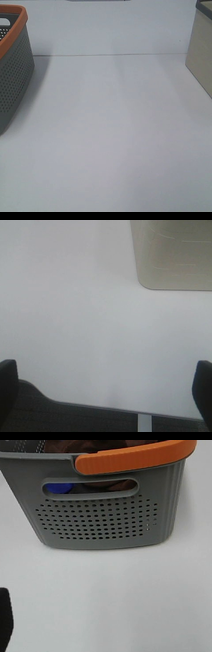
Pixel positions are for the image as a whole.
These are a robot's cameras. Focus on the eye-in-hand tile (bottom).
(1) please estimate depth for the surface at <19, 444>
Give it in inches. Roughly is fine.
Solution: I'd estimate 17 in.
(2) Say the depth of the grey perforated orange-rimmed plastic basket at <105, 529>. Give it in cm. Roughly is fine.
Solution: 41 cm from the camera.
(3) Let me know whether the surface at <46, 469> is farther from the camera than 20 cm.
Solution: Yes.
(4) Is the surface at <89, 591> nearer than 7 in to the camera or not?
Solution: No.
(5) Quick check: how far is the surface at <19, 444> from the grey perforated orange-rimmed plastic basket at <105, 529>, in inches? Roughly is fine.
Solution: I get 8 in.
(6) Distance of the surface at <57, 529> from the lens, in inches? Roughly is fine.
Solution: Approximately 16 in.
